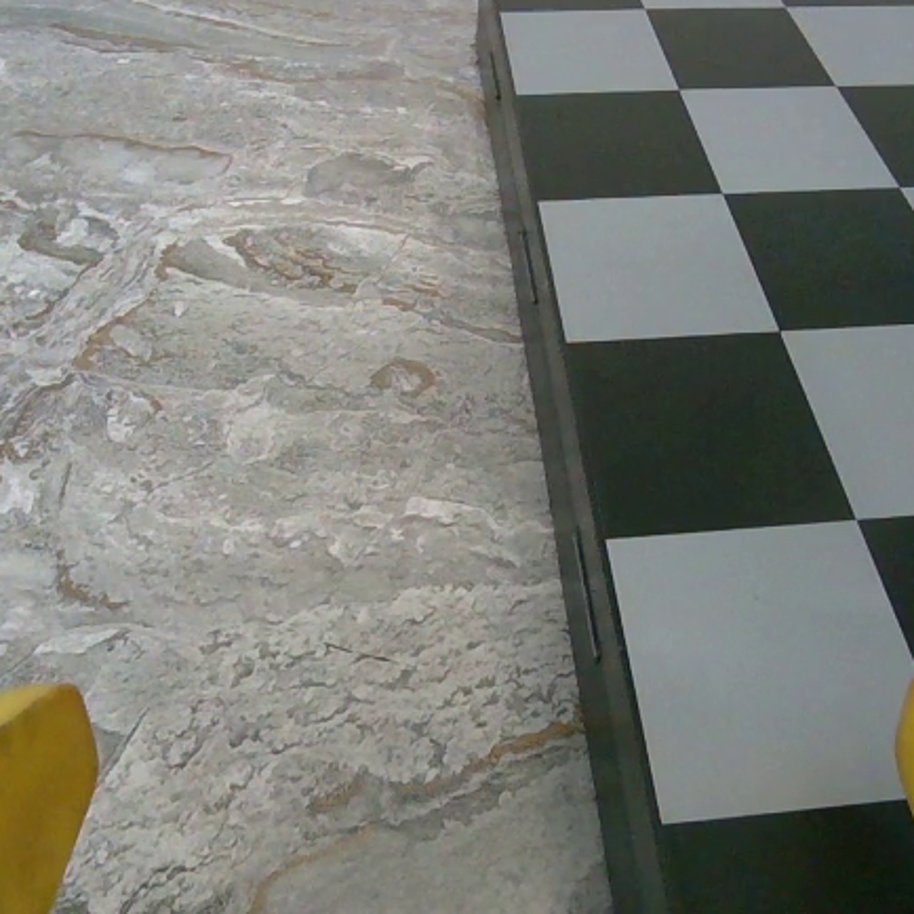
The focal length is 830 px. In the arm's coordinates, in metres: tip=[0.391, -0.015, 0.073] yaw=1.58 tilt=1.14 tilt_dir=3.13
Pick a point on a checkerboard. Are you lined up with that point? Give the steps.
Checkerboard: pixel (803, 325)
Spot straight below the gripper: (488, 836)
Offset right in the image ≈ 0.059 m
Offset up in the image ≈ 0.076 m
Image right, in the arm's axes = (cos(yaw), sin(yaw)) = (cos(1.58), sin(1.58)) = (-0.009, 1.000)
Image up, in the arm's axes = (-sin(yaw), cos(yaw)) = (-1.000, -0.009)
Move = offset right * image right + offset up * image up = 0.059 * (-0.009, 1.000) + 0.076 * (-1.000, -0.009) = (-0.077, 0.058) m
New position = tip + move = (0.391, -0.015) + (-0.077, 0.058) = (0.314, 0.043) m
Distance to move = sqrt((-0.077)^2 + 0.058^2) = 0.096 m
Lined up (within 0.02 m)? 0.096 >= 0.02, so no
